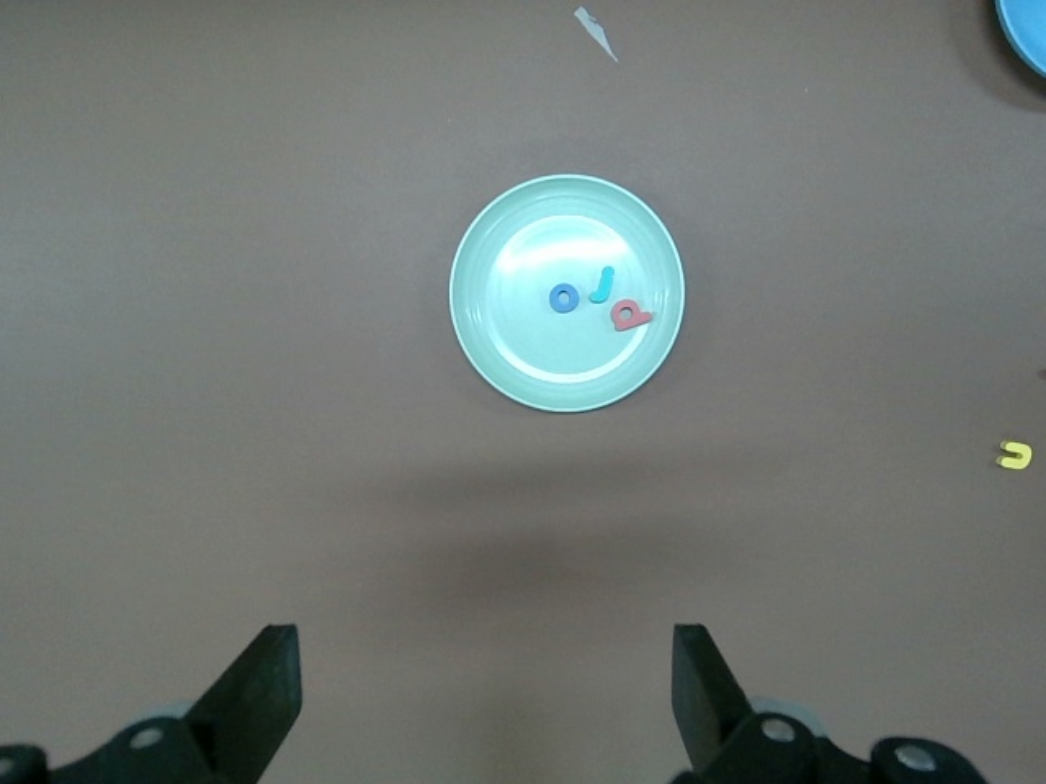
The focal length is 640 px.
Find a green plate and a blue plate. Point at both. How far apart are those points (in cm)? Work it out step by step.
Green plate: at (540, 335), depth ≈ 55.6 cm
Blue plate: at (1022, 33), depth ≈ 51.1 cm
Difference across the image ≈ 45.7 cm
Depth difference = 55.6 − 51.1 = 4.5 cm
Straight-line distance = √(difference across the image² + depth difference²) = √(45.7² + 4.5²) = 45.9 cm
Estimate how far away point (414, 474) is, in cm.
58.1
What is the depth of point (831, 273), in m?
0.55
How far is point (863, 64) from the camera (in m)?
0.53
